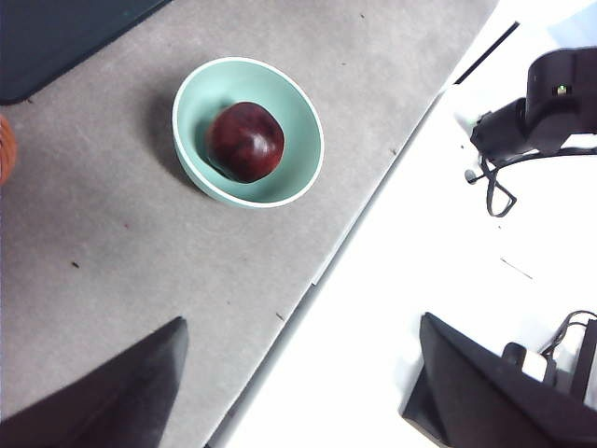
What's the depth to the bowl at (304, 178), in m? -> roughly 0.344 metres
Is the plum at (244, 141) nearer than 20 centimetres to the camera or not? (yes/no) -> no
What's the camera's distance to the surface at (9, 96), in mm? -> roughly 294 millimetres
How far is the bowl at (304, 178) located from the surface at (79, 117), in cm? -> roughly 17.5 centimetres
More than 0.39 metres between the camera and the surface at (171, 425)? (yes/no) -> no
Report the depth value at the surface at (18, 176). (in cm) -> roughly 29.2 centimetres
